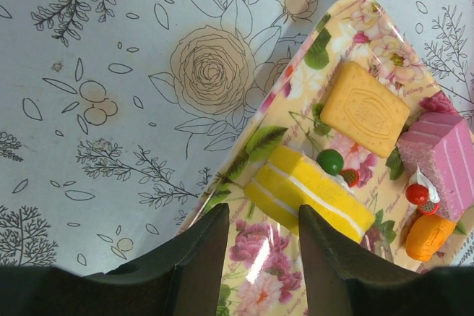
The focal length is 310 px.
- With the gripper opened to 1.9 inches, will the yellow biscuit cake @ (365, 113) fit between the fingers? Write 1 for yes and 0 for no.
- 1
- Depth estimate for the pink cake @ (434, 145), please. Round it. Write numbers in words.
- Seven inches.
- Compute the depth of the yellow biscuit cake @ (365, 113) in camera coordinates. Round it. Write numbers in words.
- Seven inches.
